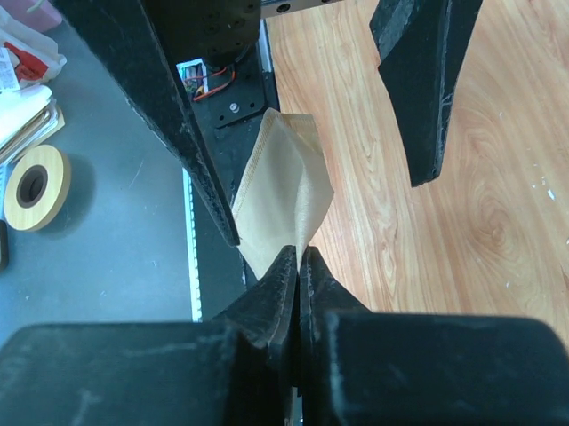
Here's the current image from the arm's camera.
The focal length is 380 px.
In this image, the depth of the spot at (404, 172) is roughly 34.3 cm.
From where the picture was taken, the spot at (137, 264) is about 44.8 cm away.
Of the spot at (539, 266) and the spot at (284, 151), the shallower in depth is the spot at (284, 151).
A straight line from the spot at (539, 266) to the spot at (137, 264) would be 40.1 cm long.
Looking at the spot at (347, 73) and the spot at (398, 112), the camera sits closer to the spot at (398, 112).
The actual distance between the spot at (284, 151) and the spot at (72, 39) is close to 63.9 cm.
